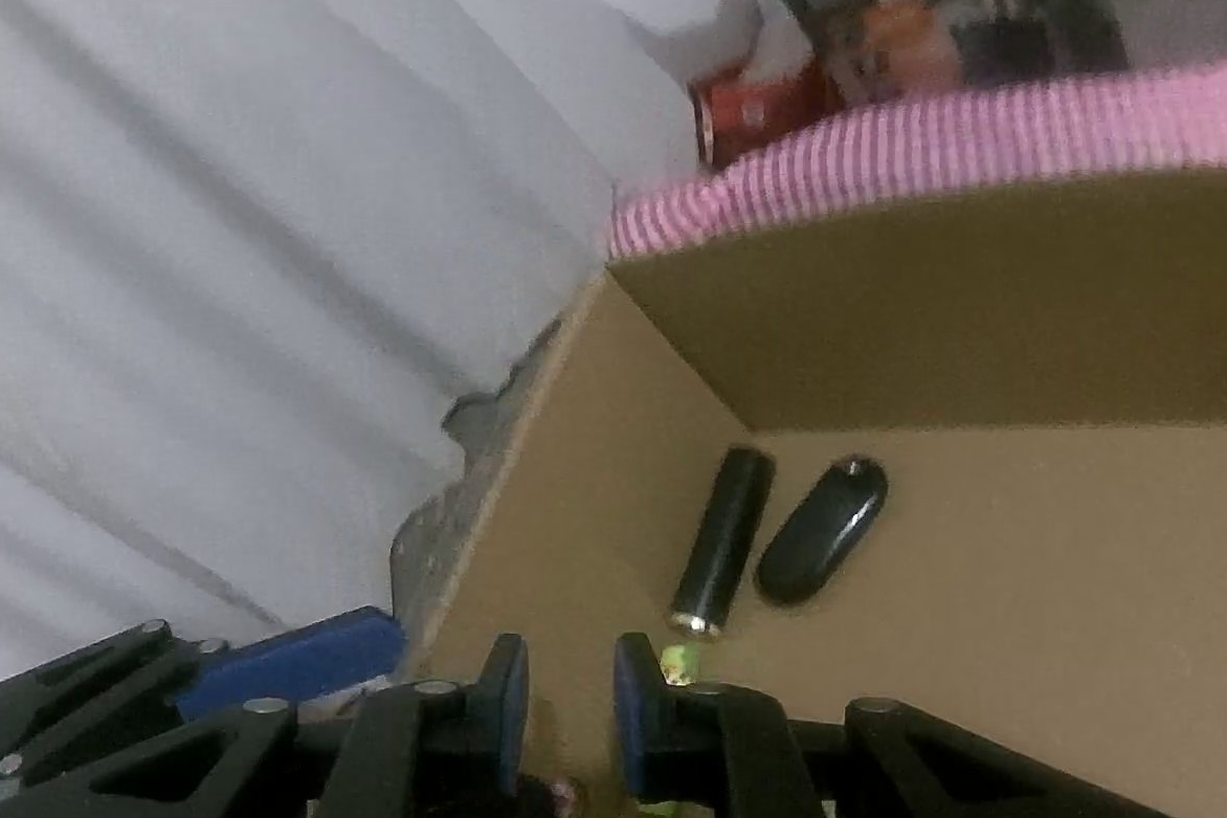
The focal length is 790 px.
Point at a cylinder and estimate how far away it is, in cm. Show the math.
Position in the image: (723, 553)
Opposite edges: (691, 635), (755, 450)
Span in the image = sqrt((755 - 691)^2 + (635 - 450)^2) = 196 px
Actual span: about 7.7 cm
Depth = focal length * actual span / span in the image = 790 * 7.7 / 196 = 31.0 cm
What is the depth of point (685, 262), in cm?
25.6
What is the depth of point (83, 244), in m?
0.876
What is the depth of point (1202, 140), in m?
0.229
